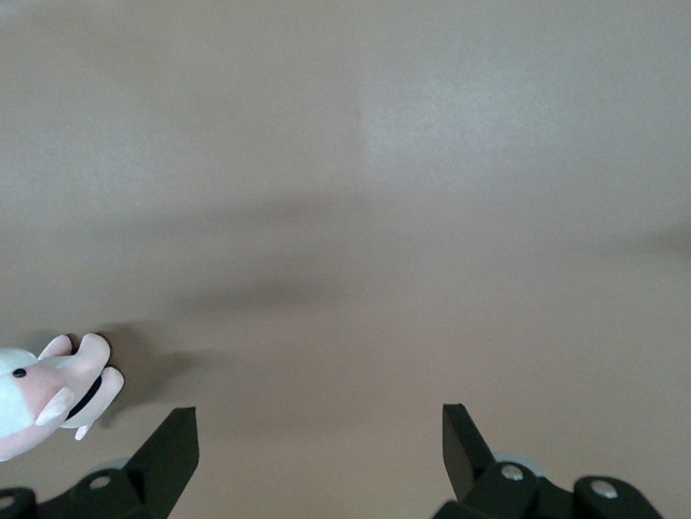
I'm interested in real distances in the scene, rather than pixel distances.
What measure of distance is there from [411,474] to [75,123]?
639mm

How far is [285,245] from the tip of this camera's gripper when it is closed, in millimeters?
377

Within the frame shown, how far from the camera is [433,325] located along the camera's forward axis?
1.775ft

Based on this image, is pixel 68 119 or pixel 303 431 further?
pixel 303 431

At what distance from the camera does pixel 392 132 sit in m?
0.488

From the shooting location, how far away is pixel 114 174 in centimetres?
51.5

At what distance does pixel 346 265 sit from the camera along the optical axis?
1.734 feet

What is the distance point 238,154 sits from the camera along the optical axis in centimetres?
50.3

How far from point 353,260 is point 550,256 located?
242mm

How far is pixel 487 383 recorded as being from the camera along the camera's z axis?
0.556 m

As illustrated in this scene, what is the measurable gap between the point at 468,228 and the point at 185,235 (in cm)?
35.4

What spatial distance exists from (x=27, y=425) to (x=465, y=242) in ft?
1.726

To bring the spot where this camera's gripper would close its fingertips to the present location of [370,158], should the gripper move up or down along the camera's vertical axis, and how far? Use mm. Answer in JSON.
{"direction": "up", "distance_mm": 182}

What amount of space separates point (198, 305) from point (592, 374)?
0.528m

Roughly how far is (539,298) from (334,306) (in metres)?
0.260

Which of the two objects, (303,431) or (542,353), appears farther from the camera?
(303,431)

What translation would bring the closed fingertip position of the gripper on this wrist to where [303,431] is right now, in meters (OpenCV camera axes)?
(-0.051, 0.181, 0.423)

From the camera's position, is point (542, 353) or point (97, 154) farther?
point (542, 353)

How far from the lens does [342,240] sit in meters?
0.521

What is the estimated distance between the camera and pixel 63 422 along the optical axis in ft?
1.570

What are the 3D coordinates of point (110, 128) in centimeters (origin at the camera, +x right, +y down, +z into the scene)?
(-28.8, -16.1, 50.2)

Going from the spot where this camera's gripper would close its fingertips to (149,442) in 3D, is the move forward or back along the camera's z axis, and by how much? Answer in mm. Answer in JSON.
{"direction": "back", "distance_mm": 41}

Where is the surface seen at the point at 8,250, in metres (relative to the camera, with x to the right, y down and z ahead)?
(-0.447, -0.014, 0.544)

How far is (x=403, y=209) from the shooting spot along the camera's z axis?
508 mm

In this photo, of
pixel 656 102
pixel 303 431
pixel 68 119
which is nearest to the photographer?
pixel 656 102

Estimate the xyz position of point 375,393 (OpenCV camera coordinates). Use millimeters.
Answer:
(37, 179, 568)

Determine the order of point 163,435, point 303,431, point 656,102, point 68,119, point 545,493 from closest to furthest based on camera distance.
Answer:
point 545,493
point 163,435
point 656,102
point 68,119
point 303,431
